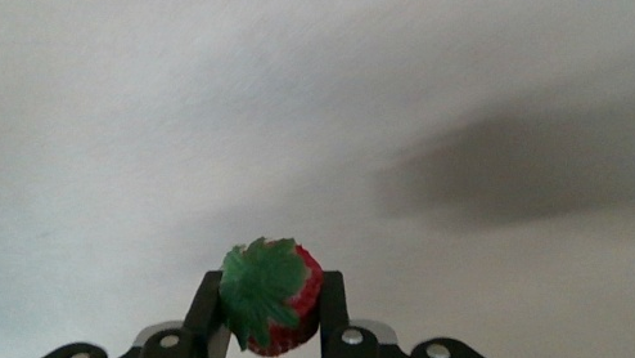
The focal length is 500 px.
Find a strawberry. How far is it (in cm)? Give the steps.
Pixel: (273, 278)
Endpoints: (267, 356), (273, 240)
Size in pixels = sqrt((273 - 267)**2 + (356 - 240)**2) = 116 px
Actual size ~ 3.2 cm
Distance from the camera = focal length * actual size / size in pixels = 500 * 3.2 / 116 = 13.8 cm
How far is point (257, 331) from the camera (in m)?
0.137
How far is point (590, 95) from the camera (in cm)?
15.5
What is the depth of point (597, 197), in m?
0.164
